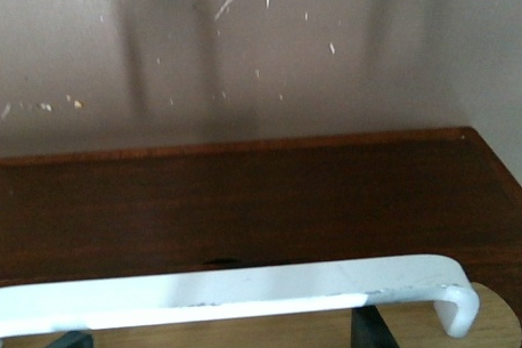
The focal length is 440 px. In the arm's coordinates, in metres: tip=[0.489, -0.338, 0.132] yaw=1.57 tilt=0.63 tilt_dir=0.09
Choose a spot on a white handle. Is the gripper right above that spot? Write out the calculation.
White handle: pixel (218, 294)
Where the gripper would land: (211, 111)
Error right in the image ≈ 0.002 m
Error up in the image ≈ 0.032 m, after correcting for the viewing angle (in raw pixels, the point is below the landing spot)
Image right, in the arm's axes = (cos(yaw), sin(yaw)) = (cos(1.57), sin(1.57)) = (0.001, 1.000)
Image up, in the arm's axes = (-sin(yaw), cos(yaw)) = (-1.000, 0.001)
Move = error right · image right + error up · image up = 0.002 · (0.001, 1.000) + 0.032 · (-1.000, 0.001) = (-0.032, 0.002) m
Target = tip + move = (0.489, -0.338) + (-0.032, 0.002) = (0.457, -0.336) m
Length of the move = √((-0.032)² + 0.002²) = 0.032 m
Lined up (within 0.02 m)? 0.032 ≥ 0.02, so no
